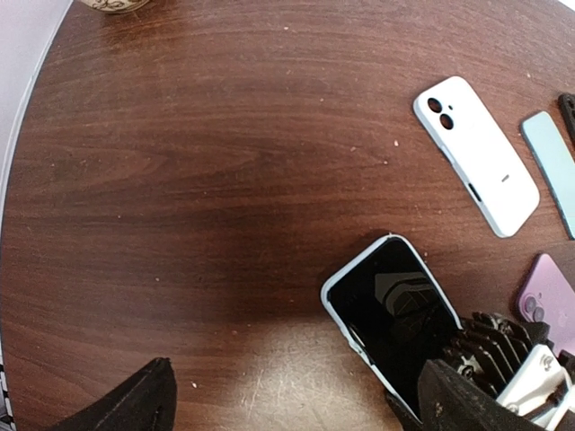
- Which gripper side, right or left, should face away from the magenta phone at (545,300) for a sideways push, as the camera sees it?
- left
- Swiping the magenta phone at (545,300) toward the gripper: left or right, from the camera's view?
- left
